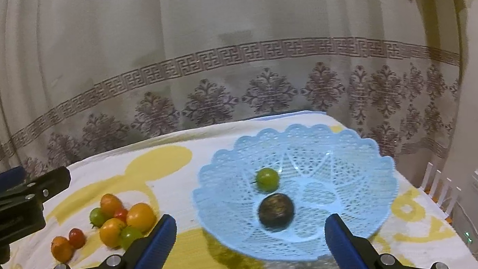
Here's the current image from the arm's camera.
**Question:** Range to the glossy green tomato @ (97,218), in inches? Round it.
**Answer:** 10

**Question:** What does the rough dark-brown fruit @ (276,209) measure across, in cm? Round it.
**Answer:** 4

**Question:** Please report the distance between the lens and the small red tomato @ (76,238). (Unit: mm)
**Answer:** 213

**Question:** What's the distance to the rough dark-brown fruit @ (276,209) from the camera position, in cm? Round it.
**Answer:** 21

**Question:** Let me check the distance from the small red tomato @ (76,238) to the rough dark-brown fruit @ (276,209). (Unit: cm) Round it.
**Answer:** 29

